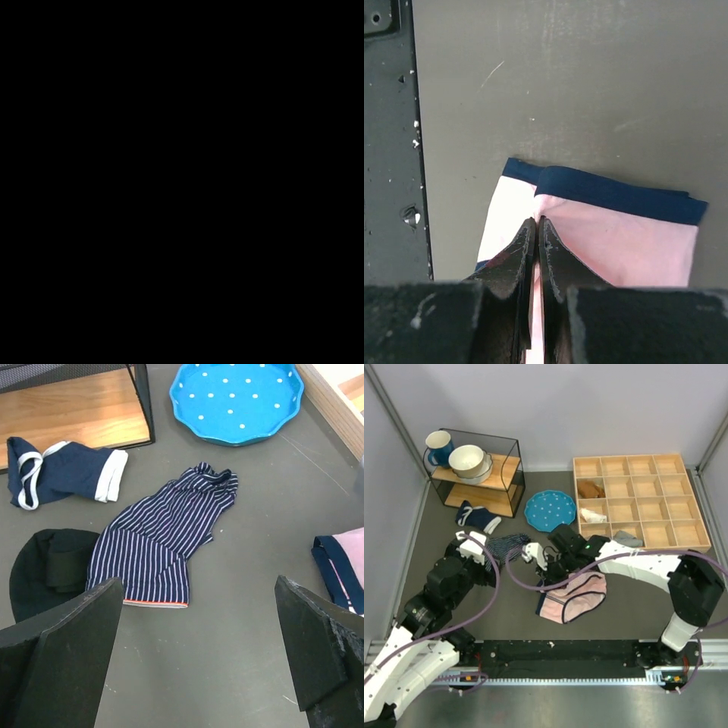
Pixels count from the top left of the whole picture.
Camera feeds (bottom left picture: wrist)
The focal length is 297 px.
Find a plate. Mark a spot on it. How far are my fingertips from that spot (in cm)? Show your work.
Where the fingertips would meet: pixel (197, 584), depth ≈ 14.9 cm
Plate: pixel (237, 398), depth ≈ 45.1 cm
Forward = object depth - fingertip depth = 45.1 - 14.9 = 30.2 cm
Right of the fingertips ≈ 6.3 cm
Down from the fingertips ≈ -24.6 cm
Total distance = √(forward² + right² + down²) = √(30.2² + 6.3² + (-24.6)²) = 39.5 cm
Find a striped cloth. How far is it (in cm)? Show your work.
Location: (157, 542)
Opposite edges: (128, 604), (189, 469)
Apparent span = √((189 - 128)² + (604 - 469)²) = 148 px
True span ≈ 18.8 cm
Depth = focal length × true span / apparent span = 297 × 18.8 / 148 = 37.7 cm
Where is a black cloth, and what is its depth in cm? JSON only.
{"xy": [48, 572], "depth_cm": 32.5}
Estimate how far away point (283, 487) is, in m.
0.403
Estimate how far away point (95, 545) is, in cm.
36.2
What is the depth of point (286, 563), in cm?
36.7
